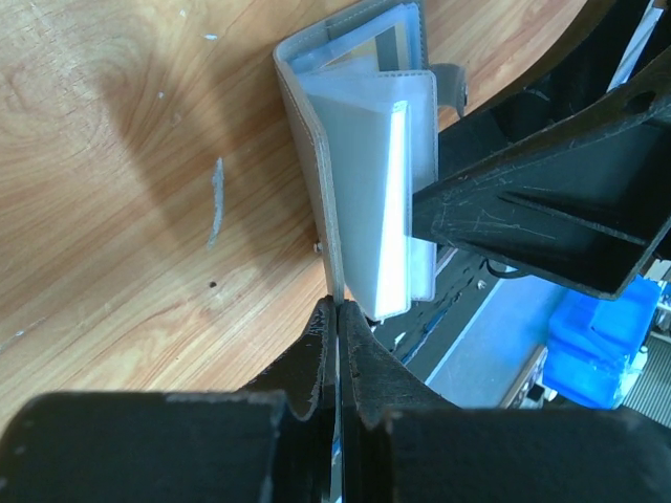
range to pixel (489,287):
41.1 cm
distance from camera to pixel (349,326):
11.6 cm
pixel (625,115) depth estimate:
12.7 cm
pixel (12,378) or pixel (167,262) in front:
Pixel (12,378)
